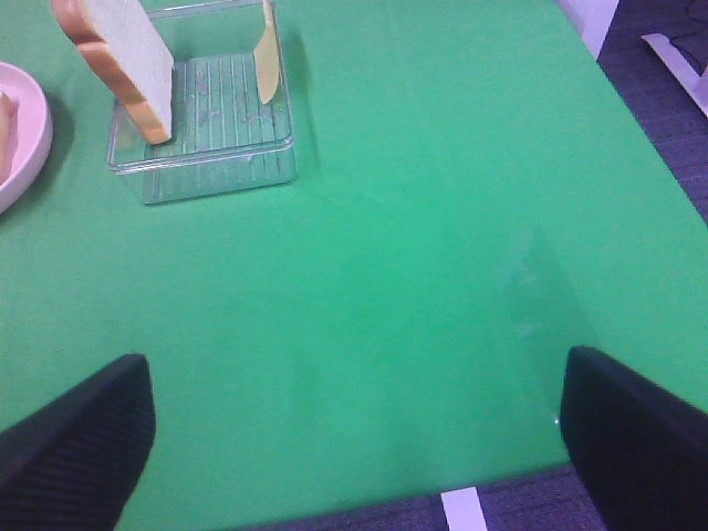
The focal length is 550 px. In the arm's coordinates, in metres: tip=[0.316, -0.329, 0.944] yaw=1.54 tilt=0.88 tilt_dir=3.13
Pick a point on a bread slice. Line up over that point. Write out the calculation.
Bread slice: at (112, 32)
Where the gripper would land: (351, 491)
Offset right in the image ≈ -0.168 m
Offset up in the image ≈ 0.290 m
Image right, in the arm's axes = (cos(yaw), sin(yaw)) = (cos(1.54), sin(1.54)) = (0.031, 1.000)
Image up, in the arm's axes = (-sin(yaw), cos(yaw)) = (-1.000, 0.031)
Move = offset right × image right + offset up × image up = -0.168 × (0.031, 1.000) + 0.290 × (-1.000, 0.031) = (-0.295, -0.159) m
New position = tip + move = (0.316, -0.329) + (-0.295, -0.159) = (0.021, -0.488) m
Length of the move = √((-0.295)² + (-0.159)²) = 0.335 m
Lined up to begin with (within 0.02 m)? 0.335 ≥ 0.02, so no
